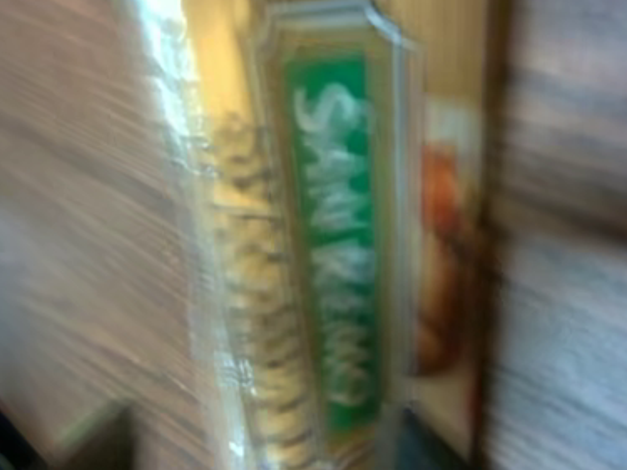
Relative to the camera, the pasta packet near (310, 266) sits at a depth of 9.5 centimeters.
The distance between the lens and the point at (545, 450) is 12.9 centimeters.
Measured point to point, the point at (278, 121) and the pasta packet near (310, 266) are 2.6 centimeters apart.
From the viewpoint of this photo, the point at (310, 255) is 9.4 centimeters away.
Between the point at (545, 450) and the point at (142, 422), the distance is 19.3 centimeters.
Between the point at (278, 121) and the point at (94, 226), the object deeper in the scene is the point at (94, 226).
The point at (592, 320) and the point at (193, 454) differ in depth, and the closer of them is the point at (592, 320).
